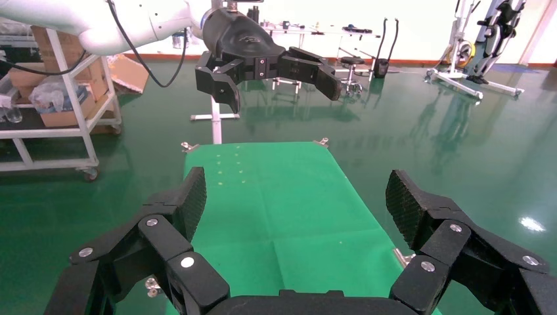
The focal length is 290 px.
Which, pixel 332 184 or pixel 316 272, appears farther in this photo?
pixel 332 184

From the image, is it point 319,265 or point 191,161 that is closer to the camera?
point 319,265

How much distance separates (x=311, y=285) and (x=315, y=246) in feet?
0.439

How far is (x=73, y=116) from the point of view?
1.876m

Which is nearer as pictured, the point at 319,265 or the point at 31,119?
the point at 319,265

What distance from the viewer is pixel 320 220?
95.7 centimetres

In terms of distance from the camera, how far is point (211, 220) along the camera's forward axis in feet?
3.152

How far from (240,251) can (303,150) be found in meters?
0.620

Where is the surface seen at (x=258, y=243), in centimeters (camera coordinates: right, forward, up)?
(-6.7, 87.9, -25.3)

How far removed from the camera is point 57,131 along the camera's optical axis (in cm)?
182.3

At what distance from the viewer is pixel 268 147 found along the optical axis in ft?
4.458

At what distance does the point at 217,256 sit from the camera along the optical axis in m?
0.835

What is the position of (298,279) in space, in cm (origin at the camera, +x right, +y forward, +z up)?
(4.9, 77.4, -32.1)

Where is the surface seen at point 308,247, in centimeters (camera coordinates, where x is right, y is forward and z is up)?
(8.4, 86.6, -26.1)

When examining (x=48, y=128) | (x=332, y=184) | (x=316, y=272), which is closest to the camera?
(x=316, y=272)

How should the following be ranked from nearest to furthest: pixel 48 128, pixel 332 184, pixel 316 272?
1. pixel 316 272
2. pixel 332 184
3. pixel 48 128

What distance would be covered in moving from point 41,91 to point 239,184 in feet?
5.143

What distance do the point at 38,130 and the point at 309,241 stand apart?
1.919m

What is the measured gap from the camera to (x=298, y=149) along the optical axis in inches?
52.68

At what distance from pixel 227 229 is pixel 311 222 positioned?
0.274m

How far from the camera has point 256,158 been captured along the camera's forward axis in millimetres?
1286

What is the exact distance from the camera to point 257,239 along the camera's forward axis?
0.889 m

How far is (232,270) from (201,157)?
64.2 cm
